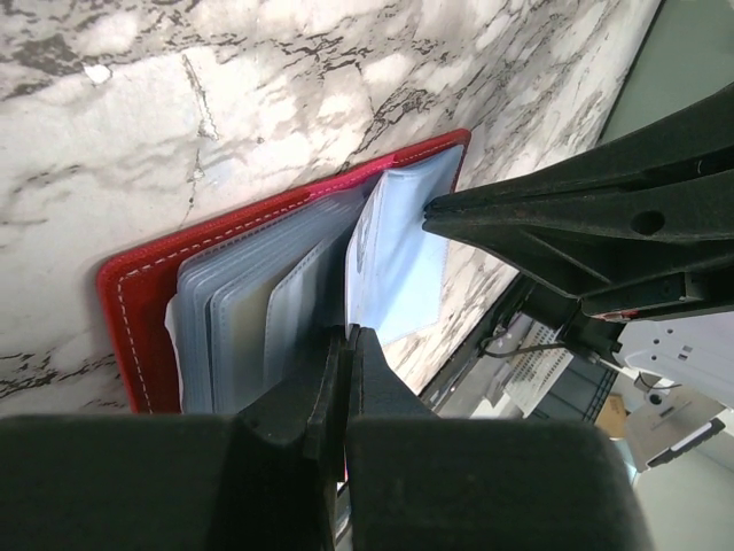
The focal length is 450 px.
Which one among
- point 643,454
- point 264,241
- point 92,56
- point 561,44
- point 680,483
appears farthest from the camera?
point 680,483

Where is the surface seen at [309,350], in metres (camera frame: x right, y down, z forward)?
(-0.018, 0.020, 0.130)

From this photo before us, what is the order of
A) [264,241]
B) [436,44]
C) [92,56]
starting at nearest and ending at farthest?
[92,56] < [264,241] < [436,44]

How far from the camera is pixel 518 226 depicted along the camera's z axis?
17.6 centimetres

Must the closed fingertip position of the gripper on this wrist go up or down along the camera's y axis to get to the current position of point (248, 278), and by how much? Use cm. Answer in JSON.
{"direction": "up", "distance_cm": 1.9}

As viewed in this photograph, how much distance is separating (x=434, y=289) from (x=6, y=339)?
0.563 feet

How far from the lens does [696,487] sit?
8.696 ft

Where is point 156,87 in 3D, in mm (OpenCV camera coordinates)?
(-38, -34, 78)

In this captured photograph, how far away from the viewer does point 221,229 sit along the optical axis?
0.106 m

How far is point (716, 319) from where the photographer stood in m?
0.453

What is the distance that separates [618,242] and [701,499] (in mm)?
3324

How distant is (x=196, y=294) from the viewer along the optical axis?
0.316ft

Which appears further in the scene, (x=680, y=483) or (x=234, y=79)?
(x=680, y=483)

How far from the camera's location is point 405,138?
157mm

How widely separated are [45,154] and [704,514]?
3.474 m

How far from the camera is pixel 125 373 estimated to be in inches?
4.01

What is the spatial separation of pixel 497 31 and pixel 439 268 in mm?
101

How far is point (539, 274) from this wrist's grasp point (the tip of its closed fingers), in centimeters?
9.7

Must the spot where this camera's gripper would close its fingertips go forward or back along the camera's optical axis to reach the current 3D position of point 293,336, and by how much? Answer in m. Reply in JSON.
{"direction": "back", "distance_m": 0.029}

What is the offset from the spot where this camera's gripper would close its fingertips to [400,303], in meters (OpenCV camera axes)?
(0.020, -0.009, 0.053)

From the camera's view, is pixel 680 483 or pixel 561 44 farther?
pixel 680 483

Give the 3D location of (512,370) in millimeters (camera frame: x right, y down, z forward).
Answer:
(318, 200, 1010)

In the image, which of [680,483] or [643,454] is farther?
[680,483]

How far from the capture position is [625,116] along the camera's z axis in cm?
48.1

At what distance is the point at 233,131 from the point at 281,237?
29 mm

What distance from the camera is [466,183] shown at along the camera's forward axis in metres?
0.231

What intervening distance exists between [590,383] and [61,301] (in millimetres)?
3042
